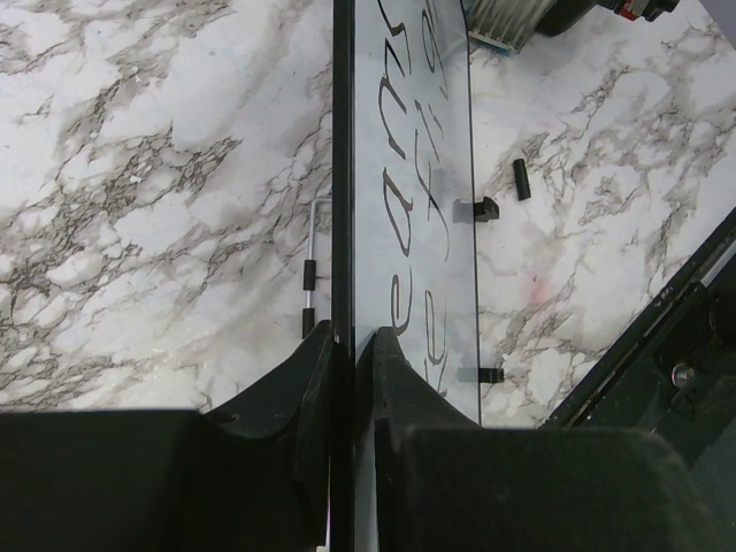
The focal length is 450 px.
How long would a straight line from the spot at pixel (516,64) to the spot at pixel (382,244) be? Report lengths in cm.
40.5
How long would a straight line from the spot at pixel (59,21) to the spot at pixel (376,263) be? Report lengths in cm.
39.3
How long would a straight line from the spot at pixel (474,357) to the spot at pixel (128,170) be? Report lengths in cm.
32.4
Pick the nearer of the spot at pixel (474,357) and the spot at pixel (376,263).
spot at pixel (376,263)
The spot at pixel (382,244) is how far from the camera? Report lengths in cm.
15.5
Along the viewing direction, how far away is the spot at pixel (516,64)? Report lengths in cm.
46.6
